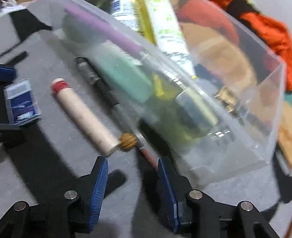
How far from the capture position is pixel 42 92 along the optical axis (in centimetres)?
14.5

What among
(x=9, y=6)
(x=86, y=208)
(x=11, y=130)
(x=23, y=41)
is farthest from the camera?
(x=9, y=6)

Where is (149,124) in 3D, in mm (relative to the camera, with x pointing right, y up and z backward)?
(3, -5, -155)

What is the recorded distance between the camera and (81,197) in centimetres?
7.3

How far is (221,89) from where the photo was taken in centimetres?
19.0

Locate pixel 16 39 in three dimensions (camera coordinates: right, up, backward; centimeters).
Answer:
(-16.7, 10.5, -16.3)

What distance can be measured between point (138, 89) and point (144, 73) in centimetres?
2.0

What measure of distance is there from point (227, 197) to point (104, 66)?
0.17m

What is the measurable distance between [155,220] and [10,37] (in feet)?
0.91

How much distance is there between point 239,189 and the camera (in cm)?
14.8

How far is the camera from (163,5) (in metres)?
0.17

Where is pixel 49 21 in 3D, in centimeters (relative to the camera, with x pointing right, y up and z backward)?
(-13.5, 14.1, -19.1)

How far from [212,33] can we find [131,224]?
234 mm

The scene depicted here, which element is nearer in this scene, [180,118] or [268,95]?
[180,118]

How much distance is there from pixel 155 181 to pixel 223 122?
0.08m

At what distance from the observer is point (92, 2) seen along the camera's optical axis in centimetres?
17.6

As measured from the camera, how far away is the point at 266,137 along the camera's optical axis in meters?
0.09

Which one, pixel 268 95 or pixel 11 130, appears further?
pixel 268 95

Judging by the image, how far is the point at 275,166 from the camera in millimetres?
164

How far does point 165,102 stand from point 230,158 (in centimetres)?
5.7

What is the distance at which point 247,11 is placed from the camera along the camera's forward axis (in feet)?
1.55

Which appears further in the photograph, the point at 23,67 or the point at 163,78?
the point at 23,67

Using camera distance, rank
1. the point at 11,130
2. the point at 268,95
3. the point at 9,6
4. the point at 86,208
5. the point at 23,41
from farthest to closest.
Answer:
the point at 9,6 > the point at 23,41 > the point at 268,95 > the point at 11,130 > the point at 86,208
